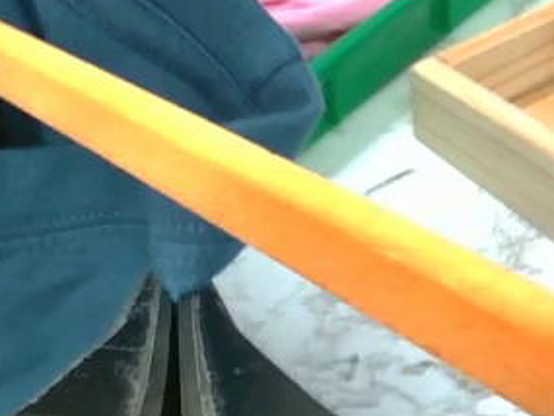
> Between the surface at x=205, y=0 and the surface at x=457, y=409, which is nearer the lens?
surface at x=205, y=0
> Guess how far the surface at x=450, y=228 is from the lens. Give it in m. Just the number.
0.418
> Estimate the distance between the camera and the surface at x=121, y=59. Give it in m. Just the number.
0.129
